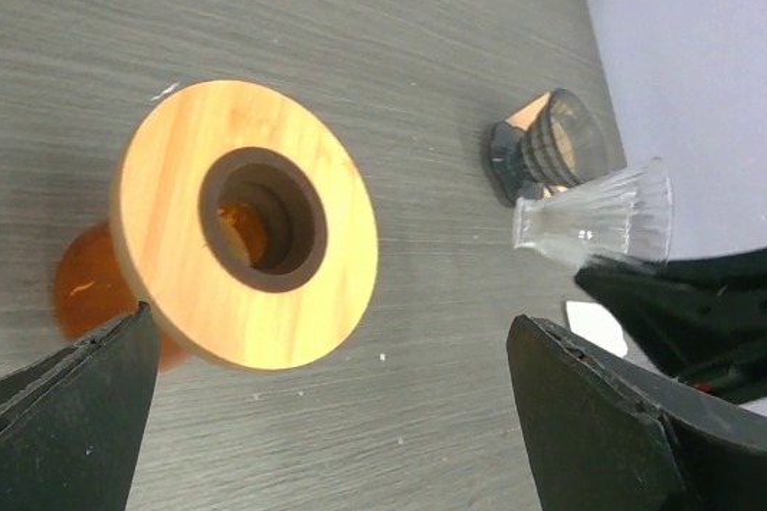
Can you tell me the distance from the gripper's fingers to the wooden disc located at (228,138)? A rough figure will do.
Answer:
The Euclidean distance from the gripper fingertips to the wooden disc located at (228,138) is 13 cm.
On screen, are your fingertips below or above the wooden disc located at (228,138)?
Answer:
The fingertips appear below the wooden disc located at (228,138) in the picture.
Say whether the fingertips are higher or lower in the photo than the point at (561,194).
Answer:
The fingertips are lower in the photo.
